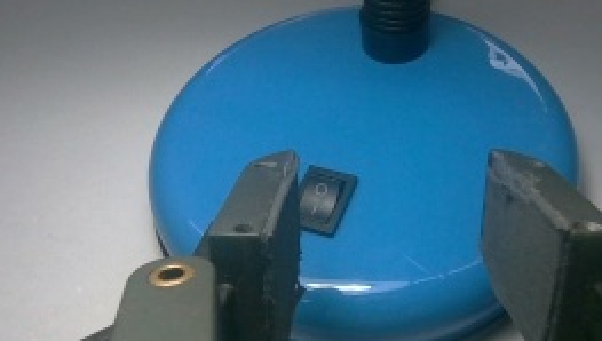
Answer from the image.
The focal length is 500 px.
Q1. Please tell me the depth of the black rocker switch at pixel [326, 197] as seen from the camera. Use cm. Use a full sentence.
A1. From the lens, the black rocker switch at pixel [326, 197] is about 14.0 cm away.

Q2. distance camera pixel [523, 35]
Use cm. Use a full sentence.
A2. Pixel [523, 35] lies at roughly 21.6 cm from the camera.

Q3. From this vantage point, how far off is pixel [1, 284]? Use cm. Use a full sentence.
A3. The camera is separated from pixel [1, 284] by 16.9 cm.

Q4. Compare the depth of pixel [117, 280] and pixel [81, 85]. Which is farther? Use a full sentence.
A4. Between pixel [117, 280] and pixel [81, 85], the greater distance from the camera belongs to pixel [81, 85].

